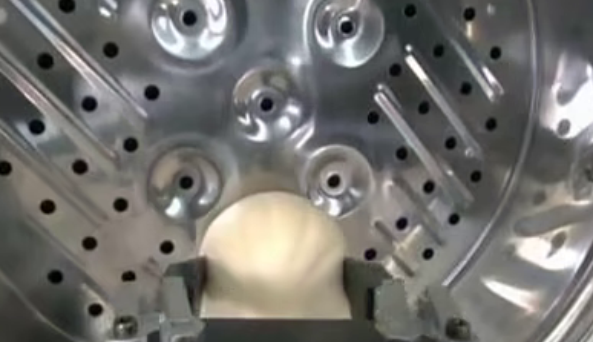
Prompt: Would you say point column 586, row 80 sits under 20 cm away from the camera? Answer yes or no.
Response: no

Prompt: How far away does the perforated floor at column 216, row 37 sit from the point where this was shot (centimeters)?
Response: 21.3 cm

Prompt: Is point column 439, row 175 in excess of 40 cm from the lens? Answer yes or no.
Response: no

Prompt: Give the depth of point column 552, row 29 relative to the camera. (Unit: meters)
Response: 0.250 m

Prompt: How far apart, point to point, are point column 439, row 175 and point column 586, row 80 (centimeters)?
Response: 7.8 cm

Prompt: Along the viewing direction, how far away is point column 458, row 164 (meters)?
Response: 0.267 m

